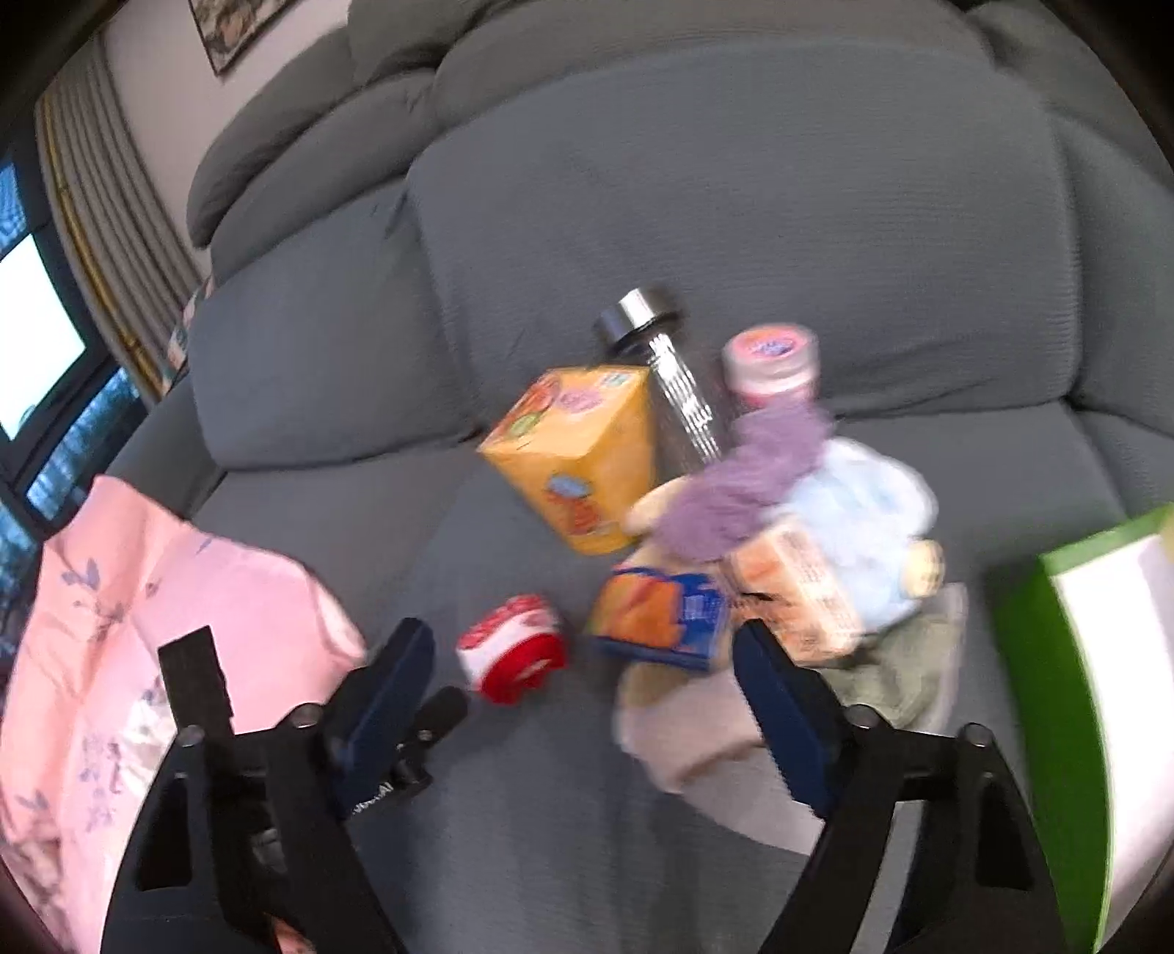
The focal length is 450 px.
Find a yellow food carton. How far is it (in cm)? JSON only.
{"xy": [572, 445], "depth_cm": 29.3}
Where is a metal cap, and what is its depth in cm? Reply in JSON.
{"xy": [650, 306], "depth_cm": 32.9}
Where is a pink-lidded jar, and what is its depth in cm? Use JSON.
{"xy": [768, 362], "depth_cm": 29.8}
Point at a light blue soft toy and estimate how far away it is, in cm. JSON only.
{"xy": [866, 508], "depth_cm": 19.8}
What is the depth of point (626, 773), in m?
0.234
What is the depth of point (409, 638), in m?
0.098
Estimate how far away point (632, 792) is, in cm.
22.4
